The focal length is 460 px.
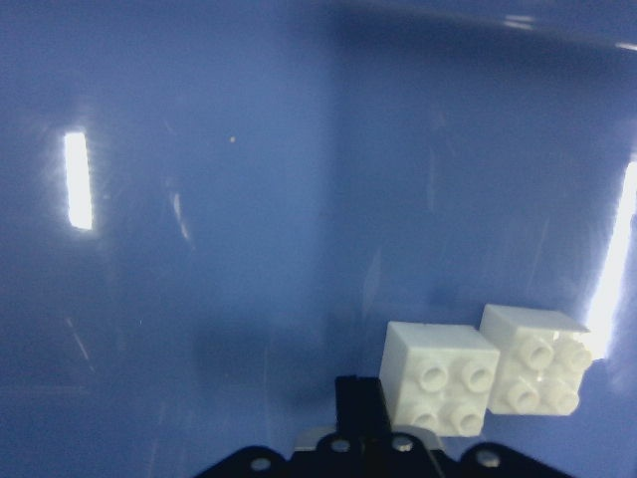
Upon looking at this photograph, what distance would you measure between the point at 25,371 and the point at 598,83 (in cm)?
20.7

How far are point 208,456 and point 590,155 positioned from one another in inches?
6.70

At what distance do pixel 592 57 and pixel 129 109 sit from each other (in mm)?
147

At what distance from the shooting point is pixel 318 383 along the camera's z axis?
0.163m

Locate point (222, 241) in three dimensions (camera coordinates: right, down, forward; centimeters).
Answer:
(-3.1, 0.0, 14.4)

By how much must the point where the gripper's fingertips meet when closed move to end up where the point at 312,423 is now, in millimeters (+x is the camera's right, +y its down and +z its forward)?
(-16, 9, 7)

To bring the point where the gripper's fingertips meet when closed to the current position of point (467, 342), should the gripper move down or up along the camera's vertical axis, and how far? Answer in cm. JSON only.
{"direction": "up", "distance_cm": 2.4}

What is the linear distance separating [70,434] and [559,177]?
0.610 ft

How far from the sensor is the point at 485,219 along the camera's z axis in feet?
0.522

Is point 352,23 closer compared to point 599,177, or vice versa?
point 352,23

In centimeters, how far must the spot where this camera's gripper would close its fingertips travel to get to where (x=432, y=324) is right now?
3.9

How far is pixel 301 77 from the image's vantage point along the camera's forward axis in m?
0.136

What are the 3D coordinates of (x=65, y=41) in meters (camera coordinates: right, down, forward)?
(-0.068, -0.053, 0.122)

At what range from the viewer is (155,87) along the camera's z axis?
129mm

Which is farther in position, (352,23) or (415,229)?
(415,229)

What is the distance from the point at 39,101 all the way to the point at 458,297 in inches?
5.66

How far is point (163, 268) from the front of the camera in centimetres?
14.2

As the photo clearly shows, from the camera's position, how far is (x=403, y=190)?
151mm

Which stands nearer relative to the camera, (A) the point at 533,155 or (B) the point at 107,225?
(B) the point at 107,225

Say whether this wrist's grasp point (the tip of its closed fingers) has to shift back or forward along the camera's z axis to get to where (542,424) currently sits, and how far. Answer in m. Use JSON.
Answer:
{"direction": "forward", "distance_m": 0.028}

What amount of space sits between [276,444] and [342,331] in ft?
0.160

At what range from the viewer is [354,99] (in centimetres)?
14.1

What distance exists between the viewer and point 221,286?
0.147 meters

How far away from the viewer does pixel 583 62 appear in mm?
151

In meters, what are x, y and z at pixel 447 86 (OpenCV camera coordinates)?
(0.040, -0.049, 0.145)
